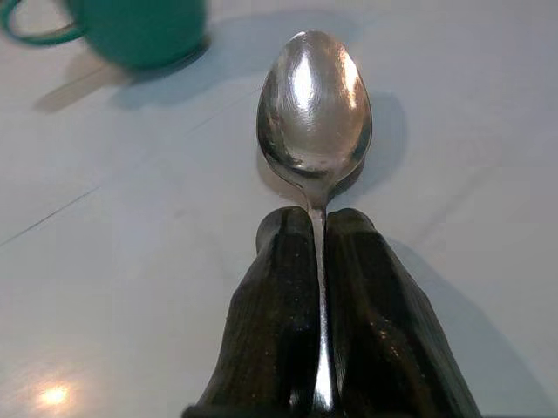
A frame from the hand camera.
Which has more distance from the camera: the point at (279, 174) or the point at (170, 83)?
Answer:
the point at (170, 83)
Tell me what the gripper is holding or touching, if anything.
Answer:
It is holding a metal spoon by the handle.
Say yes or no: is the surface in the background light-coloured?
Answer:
Yes, the surface is light-coloured.
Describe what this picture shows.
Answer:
Two dark gripper fingers hold a shiny metal spoon over a pale, glossy surface, with part of a green cup with a handle visible at the top left.
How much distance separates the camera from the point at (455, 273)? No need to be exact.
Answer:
10 cm
